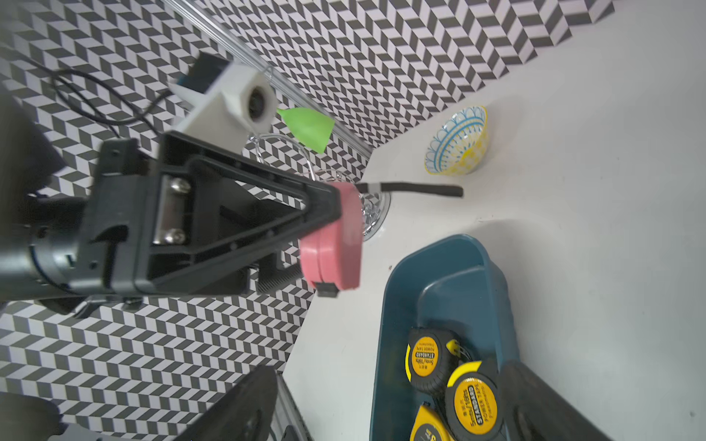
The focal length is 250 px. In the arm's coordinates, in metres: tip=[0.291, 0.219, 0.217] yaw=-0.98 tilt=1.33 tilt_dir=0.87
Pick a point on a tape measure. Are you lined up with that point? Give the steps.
Tape measure: at (432, 346)
Where the gripper would land if lowered vertically: (569, 424)
Error right in the image ≈ -0.091 m
Error up in the image ≈ 0.069 m
Image right, in the arm's axes = (cos(yaw), sin(yaw)) = (cos(-0.98), sin(-0.98)) = (0.557, -0.830)
Image up, in the arm's axes = (-sin(yaw), cos(yaw)) = (0.830, 0.557)
Move = error right × image right + error up × image up = -0.091 × (0.557, -0.830) + 0.069 × (0.830, 0.557) = (0.007, 0.114) m
New position = tip + move = (0.291, 0.219) + (0.007, 0.114) = (0.298, 0.333) m
Distance to move = √(0.007² + 0.114²) = 0.114 m
Lined up (within 0.02 m)? 0.114 ≥ 0.02, so no
